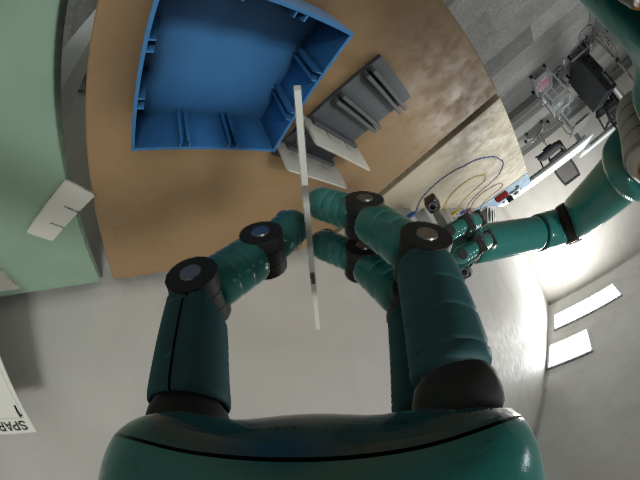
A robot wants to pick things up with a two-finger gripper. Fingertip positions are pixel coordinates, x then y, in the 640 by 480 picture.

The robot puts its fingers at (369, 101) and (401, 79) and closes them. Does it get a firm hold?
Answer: Yes

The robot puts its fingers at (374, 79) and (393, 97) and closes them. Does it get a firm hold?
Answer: No

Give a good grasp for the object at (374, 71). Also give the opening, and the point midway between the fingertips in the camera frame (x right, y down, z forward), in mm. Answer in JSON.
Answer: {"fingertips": [[374, 98], [396, 81]], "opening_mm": 36, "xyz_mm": [79, -182, 275]}

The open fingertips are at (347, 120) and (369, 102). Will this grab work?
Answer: Yes

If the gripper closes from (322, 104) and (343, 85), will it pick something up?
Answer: No

